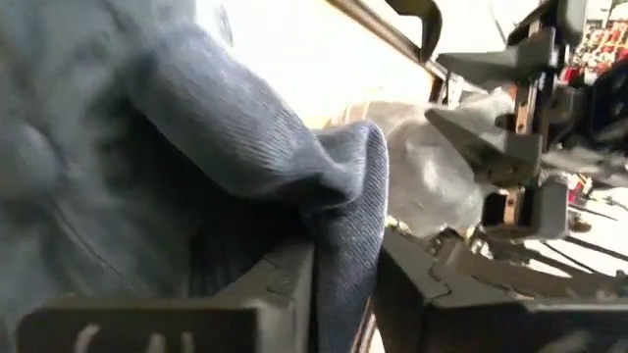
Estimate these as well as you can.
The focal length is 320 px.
the point at <481, 108> observed depth ... 0.36 metres.
depth to the point at <575, 277> ... 0.49 metres.
distance camera to the point at <417, 325> ... 0.06 metres.
nearer the camera, the point at <270, 136> or the point at <235, 15> ... The point at <270, 136>.
deeper object, the point at <562, 285> vs the point at <592, 164> ... The point at <562, 285>.
range the point at <270, 136> to the point at <562, 285> ... 0.60 metres.
